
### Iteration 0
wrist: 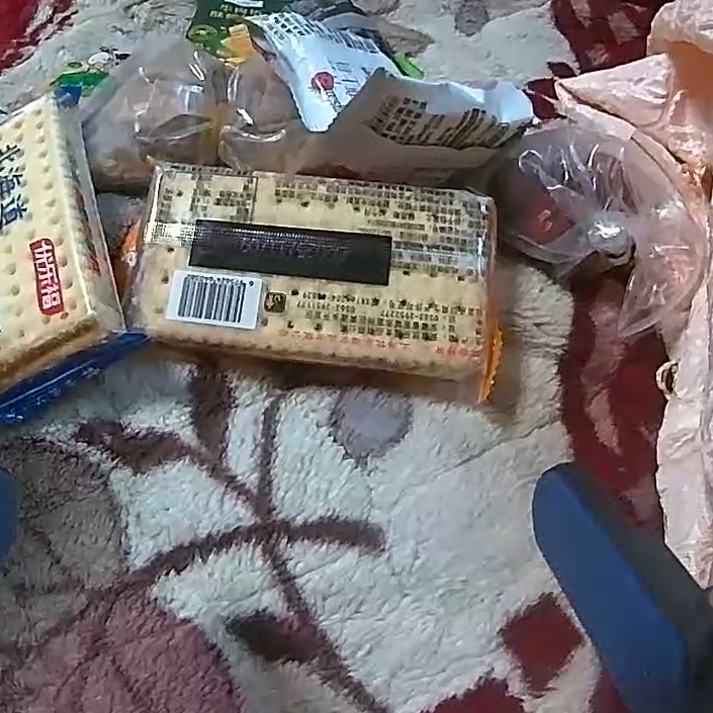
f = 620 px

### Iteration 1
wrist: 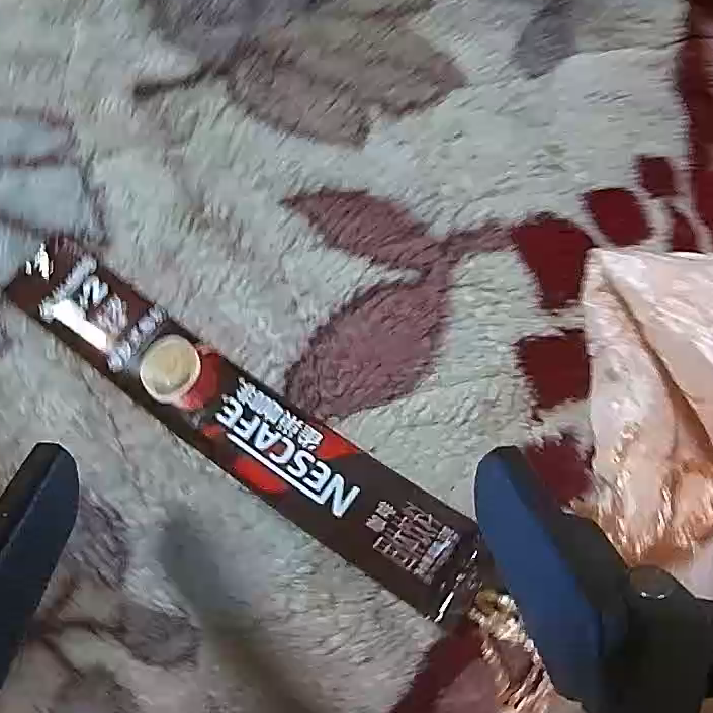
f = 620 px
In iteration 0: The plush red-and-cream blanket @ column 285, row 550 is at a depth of 15.6 centimetres.
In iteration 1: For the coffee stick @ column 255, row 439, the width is 2.3 centimetres.
